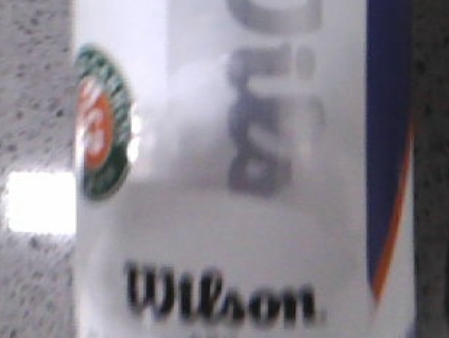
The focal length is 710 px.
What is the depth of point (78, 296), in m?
0.145
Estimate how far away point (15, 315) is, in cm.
21.1
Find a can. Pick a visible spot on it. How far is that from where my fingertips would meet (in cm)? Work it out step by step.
Where the fingertips would meet: at (223, 267), depth ≈ 11.7 cm
Can: at (246, 298), depth ≈ 12.5 cm
Forward = object depth − fingertip depth = 12.5 − 11.7 = 0.8 cm
Right of the fingertips ≈ 0.4 cm
Down from the fingertips ≈ 0.8 cm
Total distance = √(forward² + right² + down²) = √(0.8² + 0.4² + 0.8²) = 1.2 cm
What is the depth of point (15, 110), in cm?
21.0
